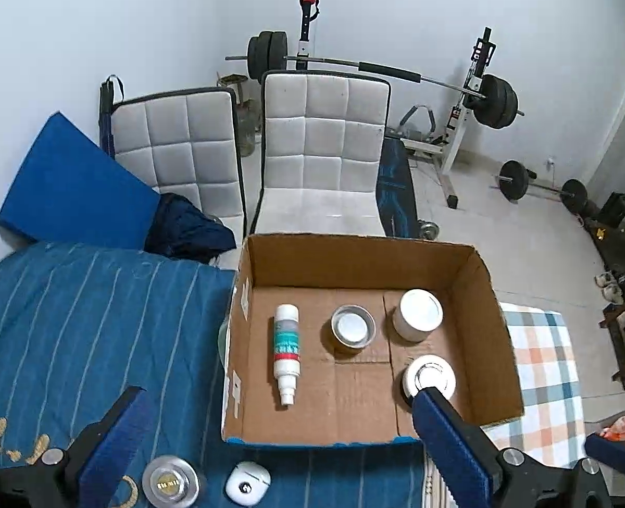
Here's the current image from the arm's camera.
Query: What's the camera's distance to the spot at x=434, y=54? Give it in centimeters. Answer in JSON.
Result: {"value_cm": 159.9}
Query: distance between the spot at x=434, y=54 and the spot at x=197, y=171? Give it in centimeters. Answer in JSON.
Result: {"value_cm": 164.7}
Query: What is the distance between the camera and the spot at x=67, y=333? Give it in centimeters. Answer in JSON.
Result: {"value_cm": 37.1}
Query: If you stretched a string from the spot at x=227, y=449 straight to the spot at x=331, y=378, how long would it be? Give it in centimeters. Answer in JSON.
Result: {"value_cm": 16.3}
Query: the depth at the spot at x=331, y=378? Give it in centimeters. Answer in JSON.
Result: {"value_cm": 39.5}
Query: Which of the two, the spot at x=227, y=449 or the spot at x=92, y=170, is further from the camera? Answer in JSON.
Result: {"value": "spot at x=92, y=170"}
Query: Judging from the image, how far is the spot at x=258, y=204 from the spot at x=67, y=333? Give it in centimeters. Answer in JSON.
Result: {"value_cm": 75.0}
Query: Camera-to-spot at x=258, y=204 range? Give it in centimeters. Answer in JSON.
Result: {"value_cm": 104.2}
